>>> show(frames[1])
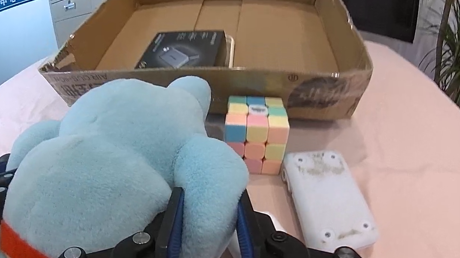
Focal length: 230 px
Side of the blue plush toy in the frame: left.
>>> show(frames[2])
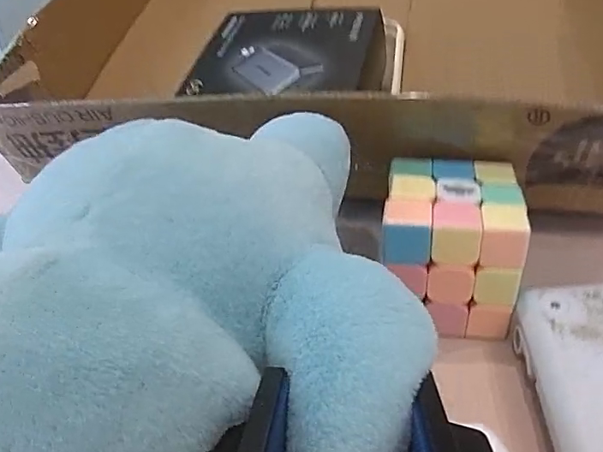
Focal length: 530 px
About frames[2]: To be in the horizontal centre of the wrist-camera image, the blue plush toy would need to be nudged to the right.
